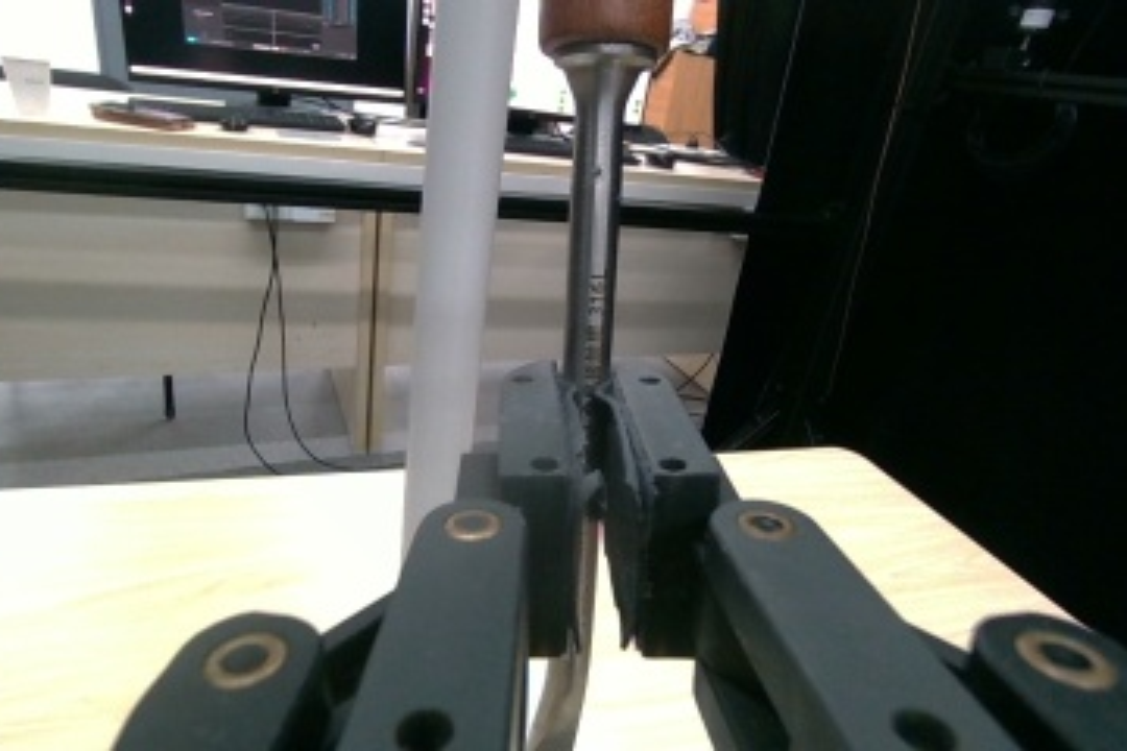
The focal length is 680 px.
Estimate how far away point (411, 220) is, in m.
1.42
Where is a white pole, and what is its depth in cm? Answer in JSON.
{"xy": [461, 236], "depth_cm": 16.8}
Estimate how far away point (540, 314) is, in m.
1.63
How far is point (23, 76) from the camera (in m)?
1.31
